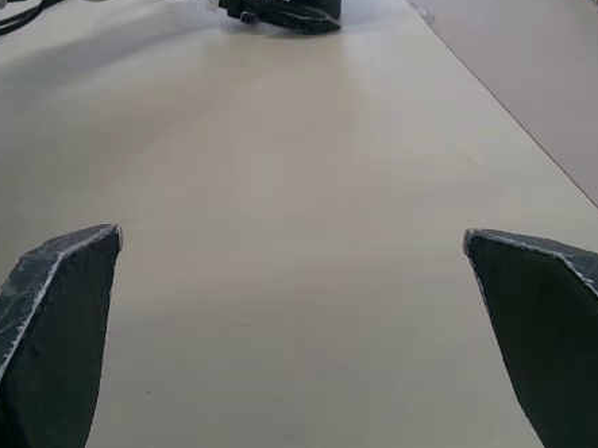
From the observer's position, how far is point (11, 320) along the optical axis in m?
0.06

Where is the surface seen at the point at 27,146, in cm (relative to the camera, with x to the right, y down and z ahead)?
(-19.6, -5.6, 36.1)

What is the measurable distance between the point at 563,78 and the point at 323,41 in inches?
7.48

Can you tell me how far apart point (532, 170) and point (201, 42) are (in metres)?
0.29

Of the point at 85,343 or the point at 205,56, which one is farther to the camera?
the point at 205,56

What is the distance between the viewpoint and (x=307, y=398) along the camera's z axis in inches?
9.57

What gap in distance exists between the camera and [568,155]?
0.34 m

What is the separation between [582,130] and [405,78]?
0.416 ft

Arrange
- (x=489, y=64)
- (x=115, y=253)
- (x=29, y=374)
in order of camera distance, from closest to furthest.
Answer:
(x=29, y=374), (x=115, y=253), (x=489, y=64)

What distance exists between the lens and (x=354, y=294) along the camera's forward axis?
0.912 ft

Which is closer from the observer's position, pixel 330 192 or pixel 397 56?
pixel 330 192

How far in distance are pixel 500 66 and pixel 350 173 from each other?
169 millimetres

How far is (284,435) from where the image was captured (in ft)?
0.76

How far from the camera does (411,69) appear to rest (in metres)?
0.41

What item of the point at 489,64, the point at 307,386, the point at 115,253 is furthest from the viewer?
the point at 489,64

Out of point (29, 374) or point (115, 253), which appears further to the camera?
point (115, 253)

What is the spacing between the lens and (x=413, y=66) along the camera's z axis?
0.41m

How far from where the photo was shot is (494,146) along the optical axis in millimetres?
351

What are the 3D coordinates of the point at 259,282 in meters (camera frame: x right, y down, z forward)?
(-0.022, 0.031, 0.285)

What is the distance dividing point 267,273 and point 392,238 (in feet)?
0.24

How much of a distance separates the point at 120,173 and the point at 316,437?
0.690ft

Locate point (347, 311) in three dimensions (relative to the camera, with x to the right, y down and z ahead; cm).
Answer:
(2.4, 4.3, 27.2)

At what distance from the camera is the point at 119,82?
1.349 ft
